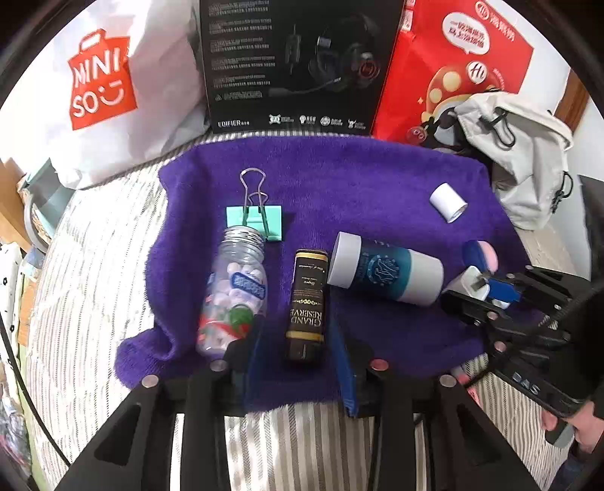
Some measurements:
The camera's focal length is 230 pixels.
<question>Pixel x=123, y=324: less than 3.4 inches from camera? Return a boolean.</question>
<answer>false</answer>
<question>I want to know how far pixel x=202, y=385 is from the camera.</question>
<answer>2.5 inches</answer>
<question>At what distance from the camera does pixel x=274, y=142 appear?</question>
<answer>7.5 inches</answer>
<question>Estimate the distance between the camera and pixel x=471, y=139.</question>
<answer>7.5 inches</answer>
<question>Could you estimate how far pixel x=371, y=200 is from the camera?</question>
<answer>7.9 inches</answer>
<question>Check whether the distance from the camera to pixel x=301, y=212 exceeds 16 inches. Return a boolean.</question>
<answer>false</answer>
